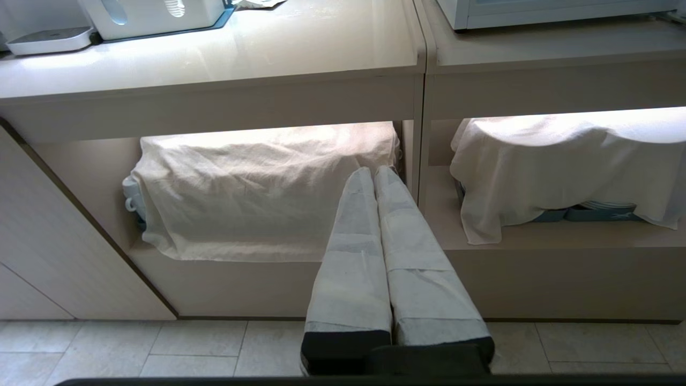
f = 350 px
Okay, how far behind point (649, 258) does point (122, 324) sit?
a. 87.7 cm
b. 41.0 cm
b.
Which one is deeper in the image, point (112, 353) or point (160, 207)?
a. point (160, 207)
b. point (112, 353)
b.
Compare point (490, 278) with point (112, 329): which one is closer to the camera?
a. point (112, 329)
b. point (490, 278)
b.
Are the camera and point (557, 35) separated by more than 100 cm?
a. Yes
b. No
b.
